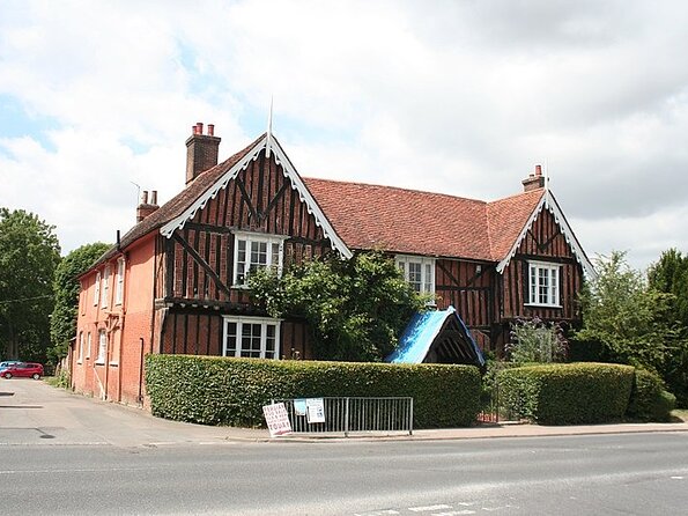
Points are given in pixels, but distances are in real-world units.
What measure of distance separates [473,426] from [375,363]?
13.0 ft

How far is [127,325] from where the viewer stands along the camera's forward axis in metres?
26.5

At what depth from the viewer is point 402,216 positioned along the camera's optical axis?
102 ft

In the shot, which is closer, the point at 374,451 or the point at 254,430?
the point at 374,451

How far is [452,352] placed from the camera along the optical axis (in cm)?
2581

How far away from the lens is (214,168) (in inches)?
1093

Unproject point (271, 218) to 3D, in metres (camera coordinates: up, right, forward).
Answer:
(1.30, -2.37, 24.69)

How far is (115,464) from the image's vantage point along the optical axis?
12.2 m

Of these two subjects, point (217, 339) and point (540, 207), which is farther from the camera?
point (540, 207)

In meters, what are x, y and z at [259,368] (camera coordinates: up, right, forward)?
(-2.87, -2.19, 19.68)

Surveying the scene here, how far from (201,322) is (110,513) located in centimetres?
1500

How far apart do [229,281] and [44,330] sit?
51.5 meters

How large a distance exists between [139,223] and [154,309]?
29.8ft

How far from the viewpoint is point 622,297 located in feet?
100

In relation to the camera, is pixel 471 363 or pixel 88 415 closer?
pixel 88 415

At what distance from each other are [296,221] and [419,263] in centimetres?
624

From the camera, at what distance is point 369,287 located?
25395 mm

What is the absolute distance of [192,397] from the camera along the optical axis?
20.2 metres

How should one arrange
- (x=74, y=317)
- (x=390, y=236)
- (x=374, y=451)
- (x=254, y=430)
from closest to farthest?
(x=374, y=451) → (x=254, y=430) → (x=390, y=236) → (x=74, y=317)

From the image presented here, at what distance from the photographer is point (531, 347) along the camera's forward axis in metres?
28.7

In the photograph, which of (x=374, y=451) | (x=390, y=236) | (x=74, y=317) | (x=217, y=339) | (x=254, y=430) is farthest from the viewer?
(x=74, y=317)

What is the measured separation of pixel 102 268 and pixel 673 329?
2374cm

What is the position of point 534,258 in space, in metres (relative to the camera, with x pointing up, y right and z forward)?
(-0.02, 7.91, 31.51)
